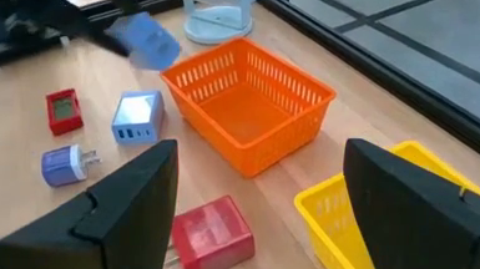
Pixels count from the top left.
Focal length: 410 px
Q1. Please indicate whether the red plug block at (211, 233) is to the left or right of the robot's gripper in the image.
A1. left

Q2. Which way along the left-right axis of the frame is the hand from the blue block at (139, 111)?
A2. right

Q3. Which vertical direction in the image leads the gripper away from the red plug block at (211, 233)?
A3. up

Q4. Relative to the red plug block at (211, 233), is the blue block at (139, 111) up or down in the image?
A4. up

